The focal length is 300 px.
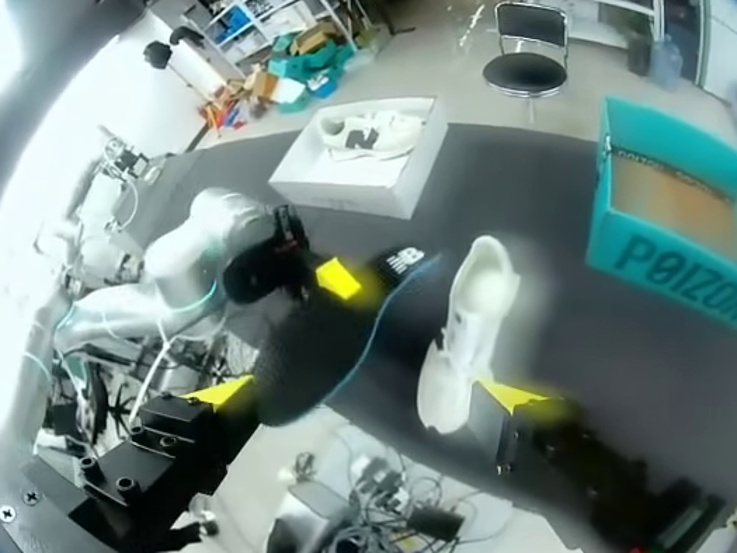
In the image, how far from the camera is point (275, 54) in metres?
2.592

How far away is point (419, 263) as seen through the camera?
30.5 centimetres

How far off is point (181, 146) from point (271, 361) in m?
5.024

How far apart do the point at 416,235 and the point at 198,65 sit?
198.75 inches

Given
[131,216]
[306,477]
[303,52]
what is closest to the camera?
[306,477]

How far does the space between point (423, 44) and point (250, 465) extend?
384.6 centimetres

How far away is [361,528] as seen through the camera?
86.4 cm

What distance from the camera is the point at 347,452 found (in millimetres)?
1116

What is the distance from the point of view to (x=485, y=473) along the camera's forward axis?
354 mm

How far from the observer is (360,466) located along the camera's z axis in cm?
101.7

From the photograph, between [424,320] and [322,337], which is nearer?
[322,337]

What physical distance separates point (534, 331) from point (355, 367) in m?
0.337

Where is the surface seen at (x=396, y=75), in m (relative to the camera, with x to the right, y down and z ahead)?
(0.255, -1.832, 2.242)

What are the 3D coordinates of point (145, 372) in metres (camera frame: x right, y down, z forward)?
(-1.472, 0.636, 1.473)

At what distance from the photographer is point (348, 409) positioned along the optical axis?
49.5 centimetres

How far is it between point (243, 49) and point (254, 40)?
0.359 metres

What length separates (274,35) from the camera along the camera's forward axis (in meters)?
2.672

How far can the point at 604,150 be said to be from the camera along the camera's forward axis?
32.3cm

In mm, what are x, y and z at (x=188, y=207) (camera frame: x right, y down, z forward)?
(-840, -324, 1179)

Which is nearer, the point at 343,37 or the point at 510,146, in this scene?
the point at 510,146

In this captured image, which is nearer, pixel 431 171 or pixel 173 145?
pixel 431 171

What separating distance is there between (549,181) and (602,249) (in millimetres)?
206

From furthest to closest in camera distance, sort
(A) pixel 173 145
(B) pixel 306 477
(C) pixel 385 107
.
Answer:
(A) pixel 173 145 → (B) pixel 306 477 → (C) pixel 385 107
